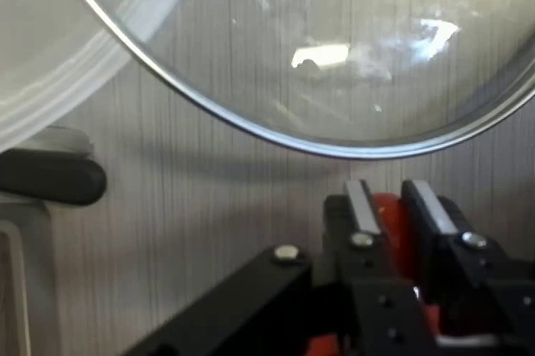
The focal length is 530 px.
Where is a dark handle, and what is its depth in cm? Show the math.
Location: (58, 178)
Endpoints: (21, 196), (28, 150)
Apparent size = √((28 - 21)² + (196 - 150)²) = 47 px
Real size ≈ 1.9 cm
Distance from the camera = focal length × real size / apparent size = 530 × 1.9 / 47 = 21.4 cm
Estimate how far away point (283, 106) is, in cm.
23.3
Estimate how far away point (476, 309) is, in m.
0.111
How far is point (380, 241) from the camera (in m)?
0.129
